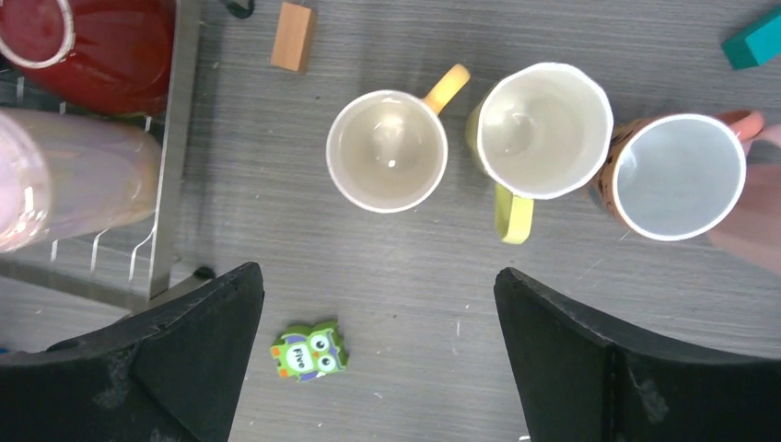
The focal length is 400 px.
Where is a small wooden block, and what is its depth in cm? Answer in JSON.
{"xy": [291, 48], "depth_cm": 33.0}
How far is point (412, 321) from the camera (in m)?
0.40
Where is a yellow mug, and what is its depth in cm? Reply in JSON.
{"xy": [386, 146], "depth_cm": 36.3}
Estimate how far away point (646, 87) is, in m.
0.34
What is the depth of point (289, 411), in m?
0.44
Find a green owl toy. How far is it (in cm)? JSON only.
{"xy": [308, 352], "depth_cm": 39.9}
